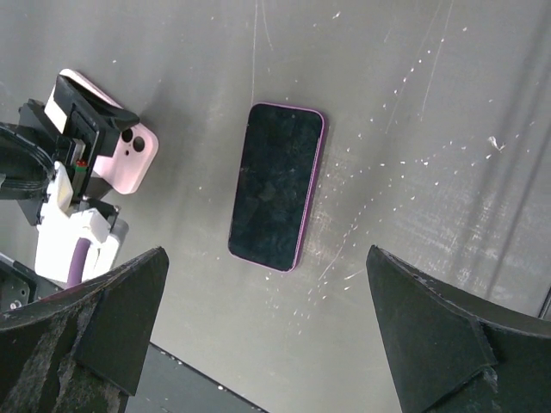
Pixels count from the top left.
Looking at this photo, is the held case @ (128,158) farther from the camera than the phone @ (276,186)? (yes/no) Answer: Yes.
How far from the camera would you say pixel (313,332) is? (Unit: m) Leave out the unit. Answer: 0.315
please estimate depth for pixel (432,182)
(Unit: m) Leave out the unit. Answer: 0.267
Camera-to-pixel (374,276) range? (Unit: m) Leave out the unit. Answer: 0.140
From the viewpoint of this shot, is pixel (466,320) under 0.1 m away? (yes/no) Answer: Yes.
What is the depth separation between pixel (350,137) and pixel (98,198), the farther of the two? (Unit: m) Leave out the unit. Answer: 0.052
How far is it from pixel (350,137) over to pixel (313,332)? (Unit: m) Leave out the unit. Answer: 0.181
